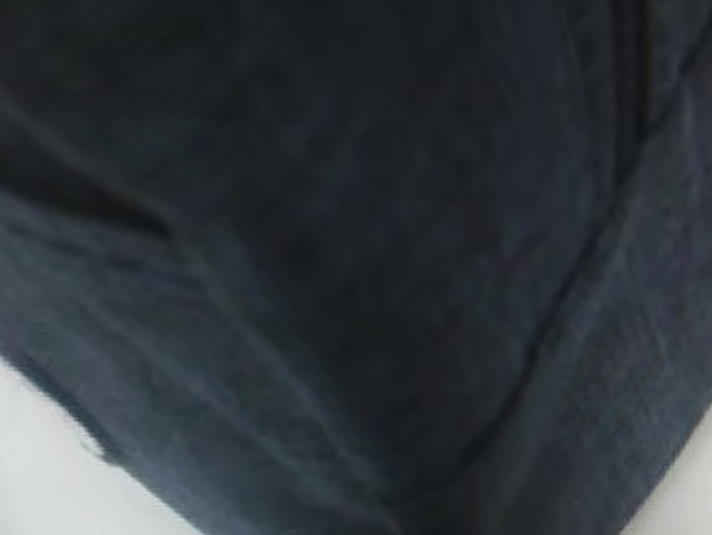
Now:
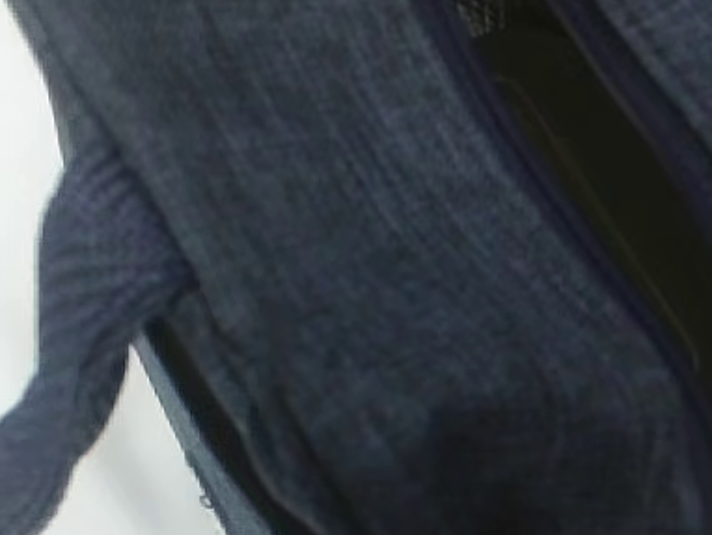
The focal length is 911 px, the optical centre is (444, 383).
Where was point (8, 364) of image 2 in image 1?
out of view
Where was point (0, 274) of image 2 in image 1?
out of view
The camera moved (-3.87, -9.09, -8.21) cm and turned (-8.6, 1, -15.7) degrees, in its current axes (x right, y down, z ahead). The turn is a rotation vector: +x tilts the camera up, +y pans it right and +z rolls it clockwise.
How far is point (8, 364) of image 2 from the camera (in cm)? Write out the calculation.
Same point in image 1: out of view, so can't triangulate
Estimated depth ~ 29.2 cm
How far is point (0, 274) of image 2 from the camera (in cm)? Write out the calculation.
Same point in image 1: out of view, so can't triangulate
Estimated depth ~ 30.4 cm
